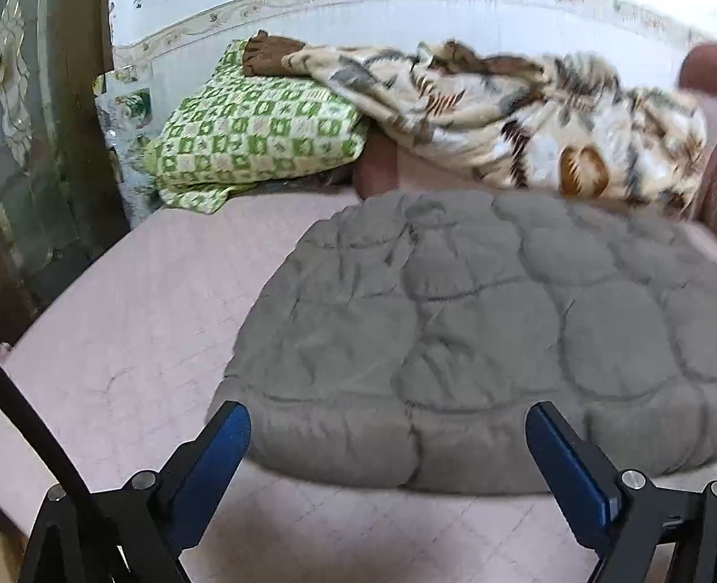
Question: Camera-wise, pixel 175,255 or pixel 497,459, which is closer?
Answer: pixel 497,459

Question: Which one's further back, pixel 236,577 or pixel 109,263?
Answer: pixel 109,263

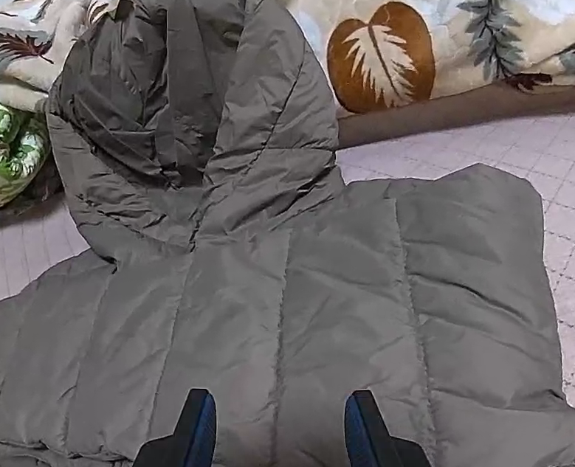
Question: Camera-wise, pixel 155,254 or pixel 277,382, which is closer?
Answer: pixel 277,382

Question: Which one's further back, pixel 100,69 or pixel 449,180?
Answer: pixel 100,69

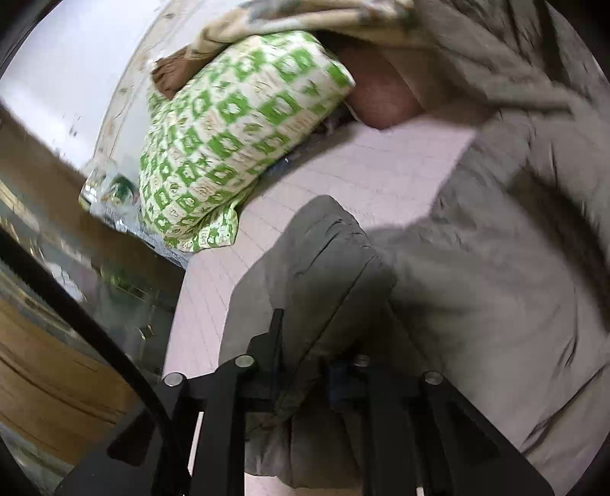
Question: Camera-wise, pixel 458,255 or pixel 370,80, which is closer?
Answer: pixel 458,255

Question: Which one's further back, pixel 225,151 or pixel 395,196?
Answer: pixel 225,151

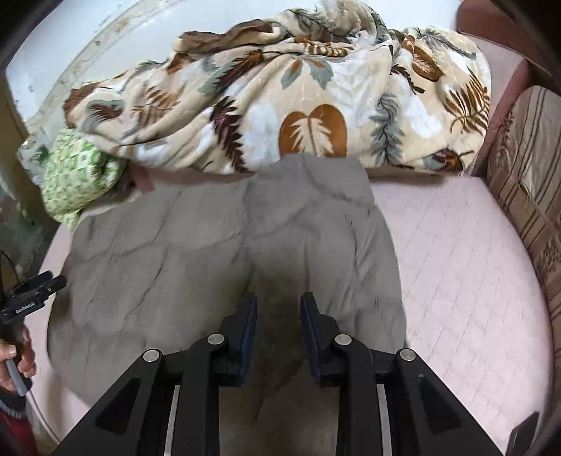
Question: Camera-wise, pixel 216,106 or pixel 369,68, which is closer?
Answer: pixel 369,68

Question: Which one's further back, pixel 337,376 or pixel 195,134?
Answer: pixel 195,134

